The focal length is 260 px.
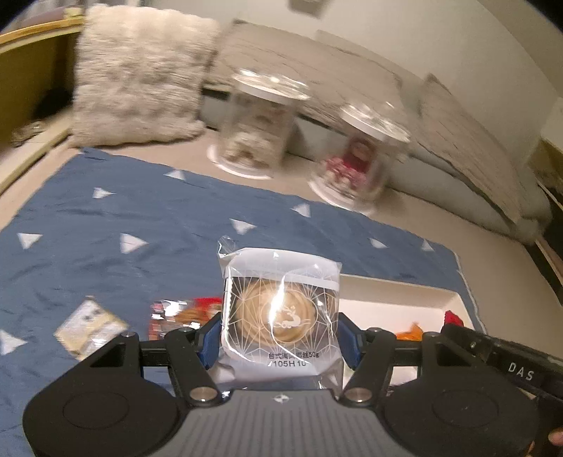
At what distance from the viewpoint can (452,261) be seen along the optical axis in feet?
1.930

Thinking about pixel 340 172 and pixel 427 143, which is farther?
pixel 427 143

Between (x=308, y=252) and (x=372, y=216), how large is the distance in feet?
1.004

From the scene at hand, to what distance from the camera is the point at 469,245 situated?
75.2cm

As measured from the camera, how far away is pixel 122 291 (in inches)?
11.47

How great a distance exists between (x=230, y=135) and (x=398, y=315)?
53.4cm

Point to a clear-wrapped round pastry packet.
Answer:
(282, 309)

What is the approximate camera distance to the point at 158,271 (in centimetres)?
33.4

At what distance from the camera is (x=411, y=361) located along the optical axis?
0.089 m

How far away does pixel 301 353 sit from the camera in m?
0.125

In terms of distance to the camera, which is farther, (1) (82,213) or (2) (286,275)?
(1) (82,213)

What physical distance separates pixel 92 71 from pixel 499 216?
1540 millimetres

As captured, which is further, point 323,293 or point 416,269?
point 416,269

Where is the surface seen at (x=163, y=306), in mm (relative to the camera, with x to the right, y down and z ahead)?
(-139, 59, 288)

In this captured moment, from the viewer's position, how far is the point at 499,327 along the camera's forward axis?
1.639 feet

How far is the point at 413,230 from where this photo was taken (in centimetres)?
69.0

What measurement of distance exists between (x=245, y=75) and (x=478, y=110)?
120.1cm

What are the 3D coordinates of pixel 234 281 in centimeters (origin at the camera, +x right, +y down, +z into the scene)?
(-2.4, 1.3, 13.7)
